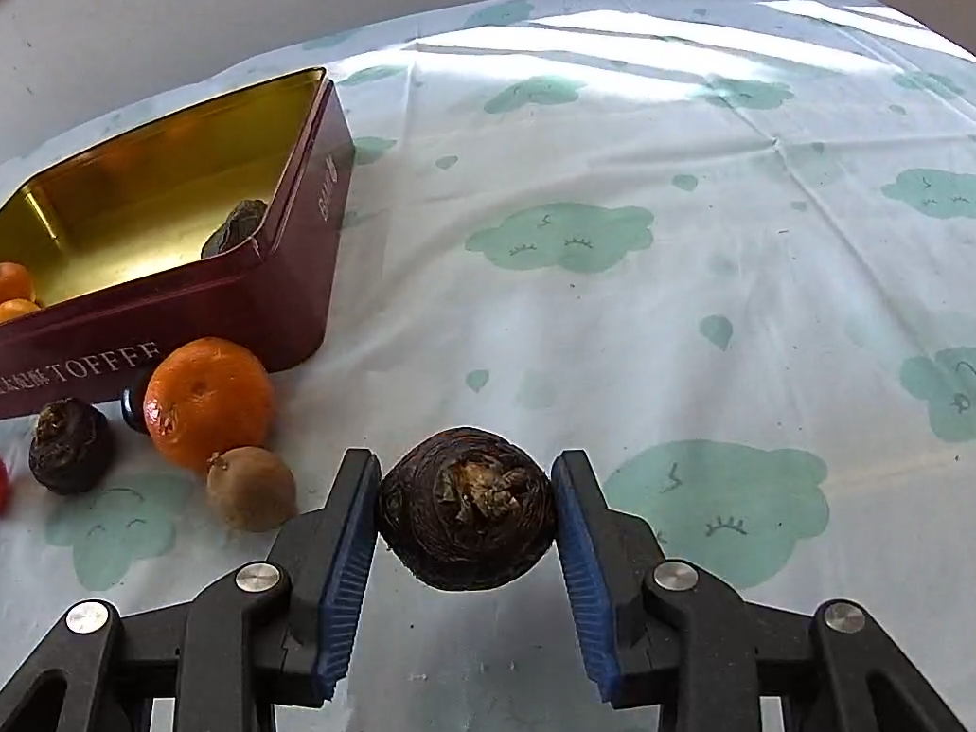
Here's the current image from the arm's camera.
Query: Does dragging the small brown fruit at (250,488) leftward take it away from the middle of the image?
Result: yes
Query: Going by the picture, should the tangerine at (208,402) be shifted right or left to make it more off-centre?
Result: left
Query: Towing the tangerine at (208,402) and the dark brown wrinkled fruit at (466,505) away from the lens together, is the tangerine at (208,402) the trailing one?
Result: no
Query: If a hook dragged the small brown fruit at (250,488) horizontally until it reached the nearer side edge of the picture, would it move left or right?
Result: left
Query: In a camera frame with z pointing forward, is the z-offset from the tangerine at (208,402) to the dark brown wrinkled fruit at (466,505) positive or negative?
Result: negative
